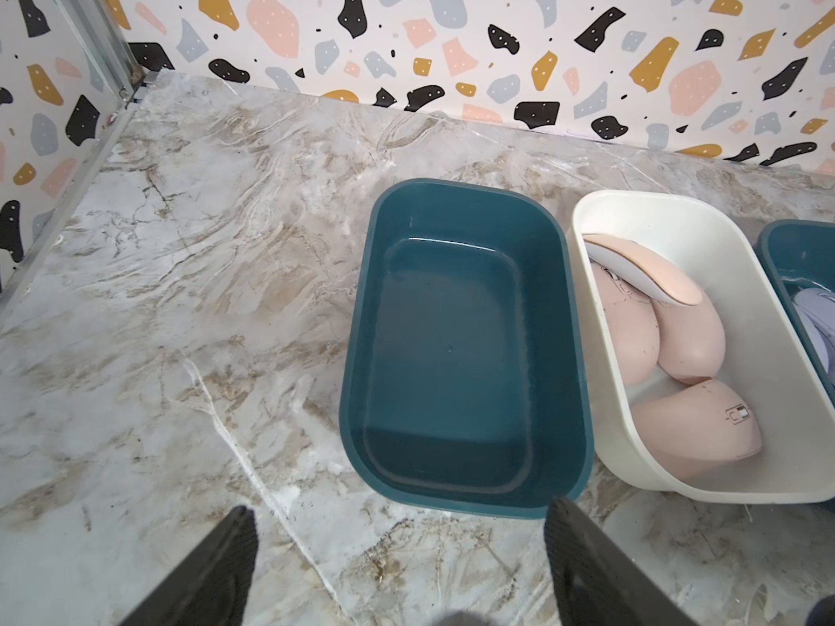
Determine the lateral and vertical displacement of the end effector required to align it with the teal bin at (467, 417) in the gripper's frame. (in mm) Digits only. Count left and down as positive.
(-59, 112)
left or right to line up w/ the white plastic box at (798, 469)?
right
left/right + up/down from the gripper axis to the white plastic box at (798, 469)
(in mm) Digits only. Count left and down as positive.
(-287, 119)
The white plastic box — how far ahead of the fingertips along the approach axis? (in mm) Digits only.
120
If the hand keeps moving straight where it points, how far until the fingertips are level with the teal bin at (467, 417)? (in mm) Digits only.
163
